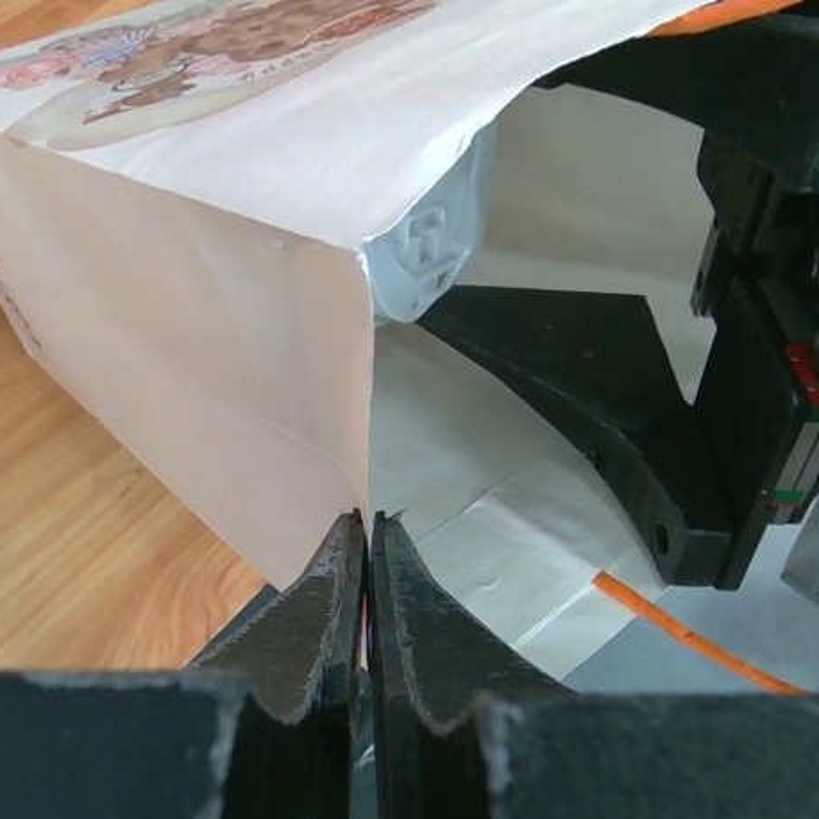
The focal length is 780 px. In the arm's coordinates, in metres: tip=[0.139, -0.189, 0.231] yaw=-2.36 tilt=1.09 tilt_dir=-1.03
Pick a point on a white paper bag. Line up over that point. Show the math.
White paper bag: at (179, 156)
Spot straight below the gripper: (160, 536)
Gap right in the picture ≈ -0.040 m, after correcting for the viewing angle (in raw pixels, the point is right of the landing spot)
Gap up in the picture ≈ 0.066 m
Picture right, in the arm's axes = (cos(yaw), sin(yaw)) = (cos(-2.36), sin(-2.36)) = (-0.710, -0.704)
Picture up, in the arm's axes = (-sin(yaw), cos(yaw)) = (0.704, -0.710)
Move = gap right · picture right + gap up · picture up = -0.040 · (-0.710, -0.704) + 0.066 · (0.704, -0.710) = (0.075, -0.019) m
New position = tip + move = (0.139, -0.189) + (0.075, -0.019) = (0.214, -0.208) m
Distance to move = √(0.075² + (-0.019)²) = 0.077 m
Lined up before the move (within 0.02 m)? 0.077 ≥ 0.02, so no
